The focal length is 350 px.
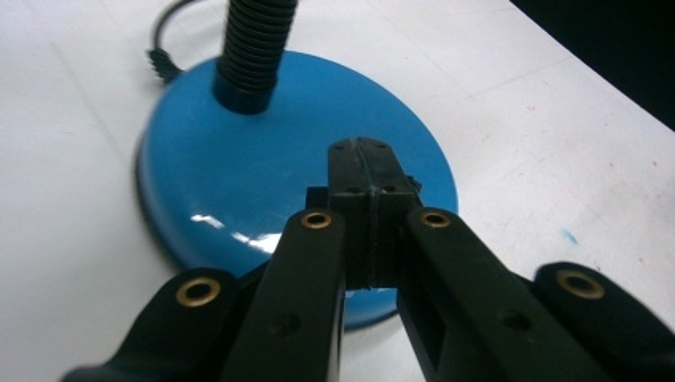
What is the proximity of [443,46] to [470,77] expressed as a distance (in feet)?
0.133

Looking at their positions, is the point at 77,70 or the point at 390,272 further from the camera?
the point at 77,70

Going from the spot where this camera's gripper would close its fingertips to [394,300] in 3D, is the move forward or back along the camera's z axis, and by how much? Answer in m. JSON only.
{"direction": "forward", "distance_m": 0.022}

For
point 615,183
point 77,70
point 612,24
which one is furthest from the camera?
point 612,24

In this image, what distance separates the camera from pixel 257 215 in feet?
0.383

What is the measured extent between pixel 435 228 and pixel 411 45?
0.837ft

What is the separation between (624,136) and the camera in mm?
342

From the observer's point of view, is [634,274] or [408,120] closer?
[408,120]

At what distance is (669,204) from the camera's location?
0.944 ft

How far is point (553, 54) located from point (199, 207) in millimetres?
458

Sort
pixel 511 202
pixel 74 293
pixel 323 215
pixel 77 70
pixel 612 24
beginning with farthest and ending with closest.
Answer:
pixel 612 24, pixel 511 202, pixel 77 70, pixel 74 293, pixel 323 215

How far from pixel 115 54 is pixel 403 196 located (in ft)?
0.535

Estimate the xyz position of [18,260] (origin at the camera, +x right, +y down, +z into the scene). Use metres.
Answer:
(-0.098, 0.021, 0.106)

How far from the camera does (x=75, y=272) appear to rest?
0.357ft

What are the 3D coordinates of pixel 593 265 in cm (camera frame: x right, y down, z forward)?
(15.3, 4.4, 20.5)

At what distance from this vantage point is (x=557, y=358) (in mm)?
43

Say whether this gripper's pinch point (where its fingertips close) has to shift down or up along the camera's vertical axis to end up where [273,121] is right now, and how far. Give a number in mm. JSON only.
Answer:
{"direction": "up", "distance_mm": 24}

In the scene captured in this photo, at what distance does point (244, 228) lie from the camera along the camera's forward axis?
0.370 feet

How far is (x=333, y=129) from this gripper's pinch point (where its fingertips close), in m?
0.053

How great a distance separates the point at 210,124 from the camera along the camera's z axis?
0.432 ft

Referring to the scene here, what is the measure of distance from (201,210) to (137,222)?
31 mm

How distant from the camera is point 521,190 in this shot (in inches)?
8.82

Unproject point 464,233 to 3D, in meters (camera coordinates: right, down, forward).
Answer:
(0.027, 0.009, 0.072)

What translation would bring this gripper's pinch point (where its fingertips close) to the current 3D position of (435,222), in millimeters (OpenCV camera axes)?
(18, 12, -28)

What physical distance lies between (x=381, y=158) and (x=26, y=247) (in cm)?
11.5

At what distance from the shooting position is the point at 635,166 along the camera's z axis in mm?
308

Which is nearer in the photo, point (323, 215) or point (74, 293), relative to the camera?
point (323, 215)
